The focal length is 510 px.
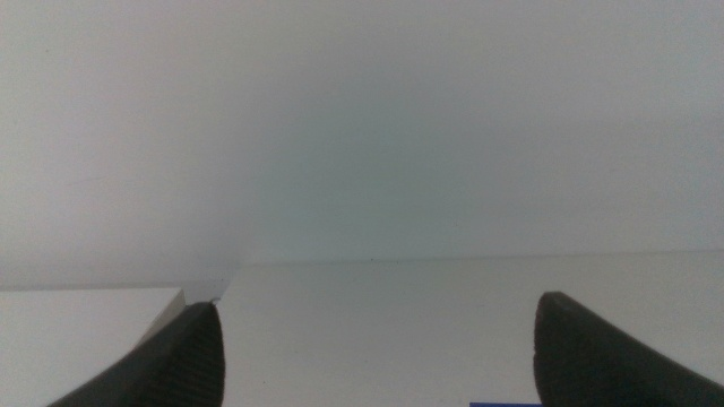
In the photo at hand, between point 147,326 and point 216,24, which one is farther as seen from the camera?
point 216,24

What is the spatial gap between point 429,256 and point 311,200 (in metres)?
0.166

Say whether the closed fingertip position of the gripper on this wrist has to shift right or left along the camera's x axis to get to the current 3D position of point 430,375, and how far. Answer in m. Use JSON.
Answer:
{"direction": "right", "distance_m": 0.051}

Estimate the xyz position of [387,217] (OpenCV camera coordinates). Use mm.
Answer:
(25, 14, 638)

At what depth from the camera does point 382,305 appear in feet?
1.838

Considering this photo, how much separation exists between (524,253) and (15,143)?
64.0 centimetres

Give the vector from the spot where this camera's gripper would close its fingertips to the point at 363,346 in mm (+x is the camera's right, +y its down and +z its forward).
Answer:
(-7, 106, 371)

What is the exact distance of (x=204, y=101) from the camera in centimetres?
59.8

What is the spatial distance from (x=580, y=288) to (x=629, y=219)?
127 millimetres

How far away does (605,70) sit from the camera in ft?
1.859

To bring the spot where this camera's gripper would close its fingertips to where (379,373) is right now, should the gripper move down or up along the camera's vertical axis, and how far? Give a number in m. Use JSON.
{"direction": "down", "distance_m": 0.119}

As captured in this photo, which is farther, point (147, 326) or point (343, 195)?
point (343, 195)

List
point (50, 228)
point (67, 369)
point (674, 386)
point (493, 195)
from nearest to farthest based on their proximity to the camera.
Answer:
point (674, 386) → point (67, 369) → point (493, 195) → point (50, 228)

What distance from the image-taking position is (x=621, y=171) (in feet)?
1.987

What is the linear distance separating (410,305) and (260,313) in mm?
163

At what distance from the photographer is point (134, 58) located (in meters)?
0.584

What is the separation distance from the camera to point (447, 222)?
2.089ft

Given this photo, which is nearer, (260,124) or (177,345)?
(177,345)

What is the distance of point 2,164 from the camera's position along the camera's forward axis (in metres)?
0.632

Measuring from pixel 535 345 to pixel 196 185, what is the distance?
0.577 metres

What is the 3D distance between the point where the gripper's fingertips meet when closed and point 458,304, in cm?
45.1

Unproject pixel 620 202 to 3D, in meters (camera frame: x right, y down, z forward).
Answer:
(0.305, -0.004, 0.620)

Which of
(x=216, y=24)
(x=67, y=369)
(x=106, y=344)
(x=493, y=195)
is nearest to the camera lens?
(x=67, y=369)

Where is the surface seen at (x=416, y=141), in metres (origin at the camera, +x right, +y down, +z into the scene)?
(0.058, -0.076, 0.602)

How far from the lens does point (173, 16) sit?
567mm

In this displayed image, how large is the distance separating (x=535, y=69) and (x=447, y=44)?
102mm

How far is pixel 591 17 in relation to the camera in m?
0.549
